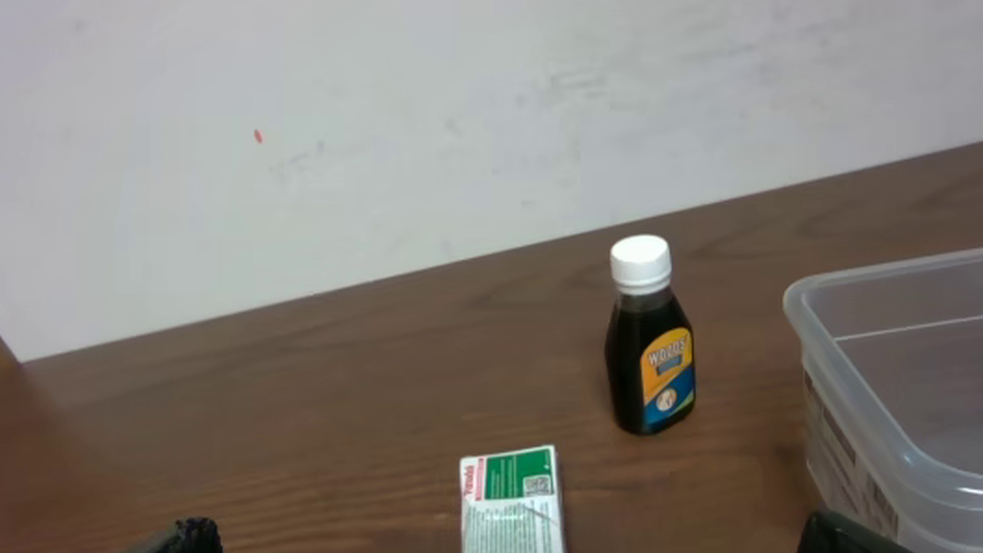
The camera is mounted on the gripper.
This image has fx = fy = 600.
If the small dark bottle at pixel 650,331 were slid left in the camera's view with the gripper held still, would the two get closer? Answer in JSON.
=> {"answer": "yes"}
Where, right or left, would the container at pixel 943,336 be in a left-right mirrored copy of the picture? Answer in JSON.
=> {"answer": "left"}
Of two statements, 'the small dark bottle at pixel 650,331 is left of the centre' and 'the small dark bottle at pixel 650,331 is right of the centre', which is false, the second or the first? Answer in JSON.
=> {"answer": "the first"}
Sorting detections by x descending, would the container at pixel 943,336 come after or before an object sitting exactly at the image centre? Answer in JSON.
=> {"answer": "before"}
